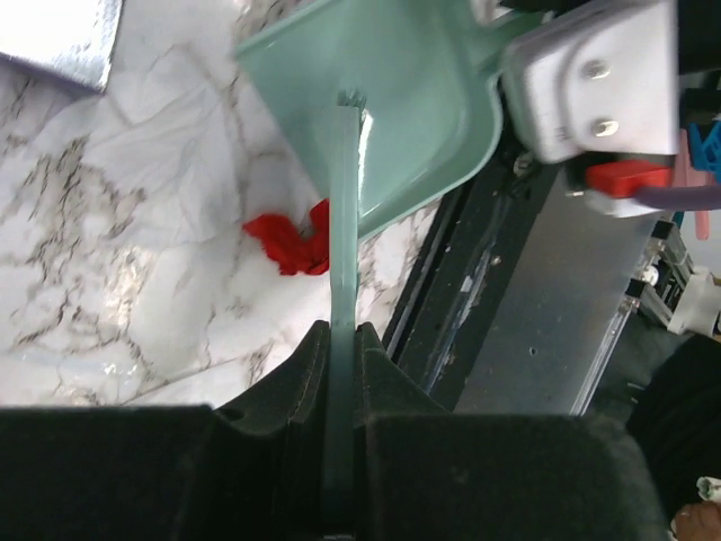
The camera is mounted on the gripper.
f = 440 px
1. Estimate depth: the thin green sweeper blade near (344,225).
approx. 15.0 cm
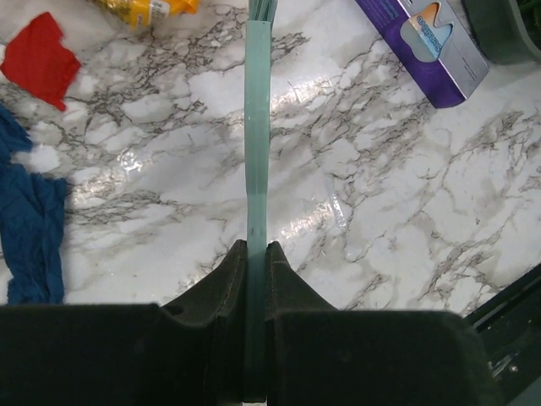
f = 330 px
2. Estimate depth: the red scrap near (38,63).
approx. 24.9 cm
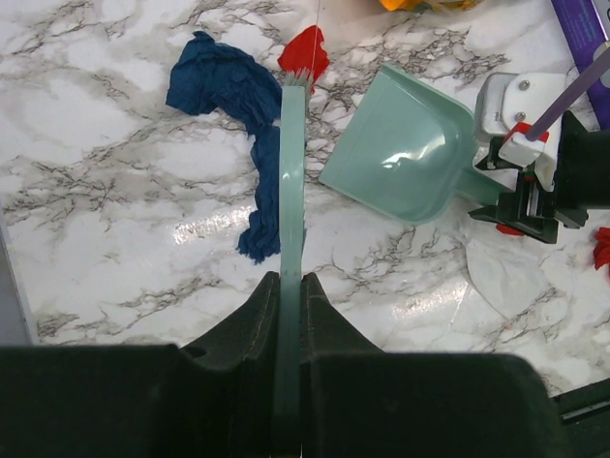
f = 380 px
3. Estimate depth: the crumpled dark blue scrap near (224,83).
approx. 38.0 cm
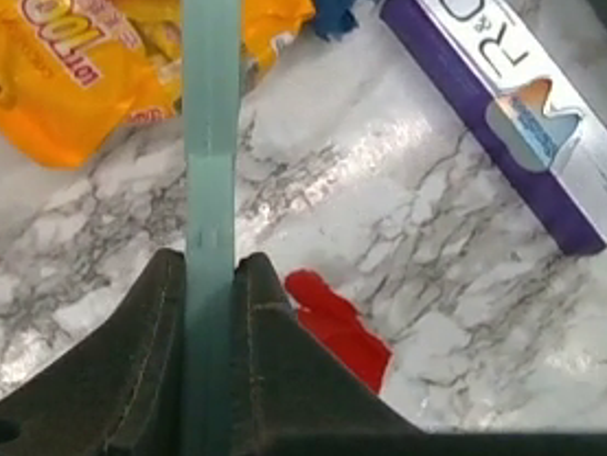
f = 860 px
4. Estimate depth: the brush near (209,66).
approx. 13.3 cm
